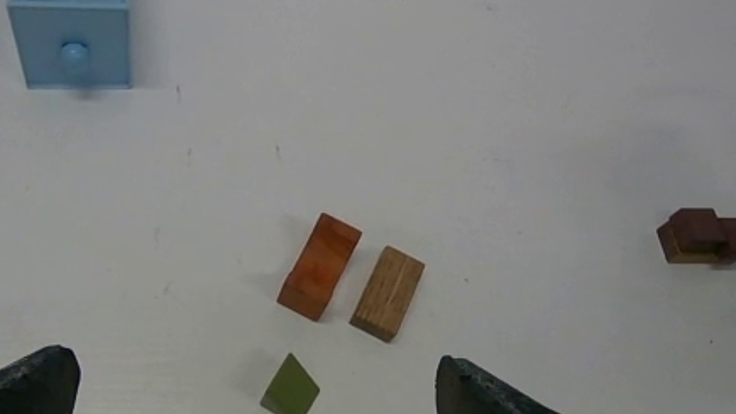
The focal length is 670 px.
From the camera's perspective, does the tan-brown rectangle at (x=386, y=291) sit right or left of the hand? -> right
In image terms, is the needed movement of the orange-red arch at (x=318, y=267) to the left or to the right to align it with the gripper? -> left
